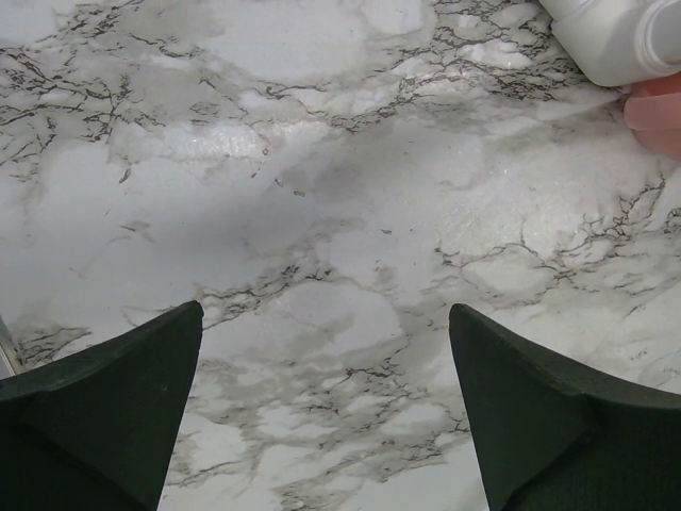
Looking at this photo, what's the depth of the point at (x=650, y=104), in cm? 17.1 centimetres
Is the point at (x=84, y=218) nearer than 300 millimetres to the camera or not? yep
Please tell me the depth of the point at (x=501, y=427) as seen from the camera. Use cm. 10.2 centimetres
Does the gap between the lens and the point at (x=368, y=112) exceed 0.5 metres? nope
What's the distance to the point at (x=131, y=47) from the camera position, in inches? 8.0 inches
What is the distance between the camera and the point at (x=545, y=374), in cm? 8.5 centimetres
